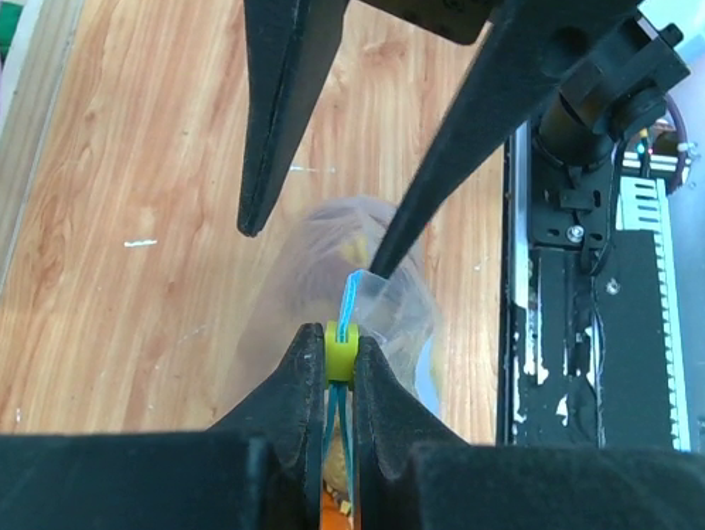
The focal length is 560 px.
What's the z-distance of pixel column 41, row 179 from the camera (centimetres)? 46.6
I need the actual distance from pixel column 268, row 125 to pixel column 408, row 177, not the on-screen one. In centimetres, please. 35.6
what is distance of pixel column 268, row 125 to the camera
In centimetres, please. 12.8
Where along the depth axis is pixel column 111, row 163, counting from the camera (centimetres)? 47.3
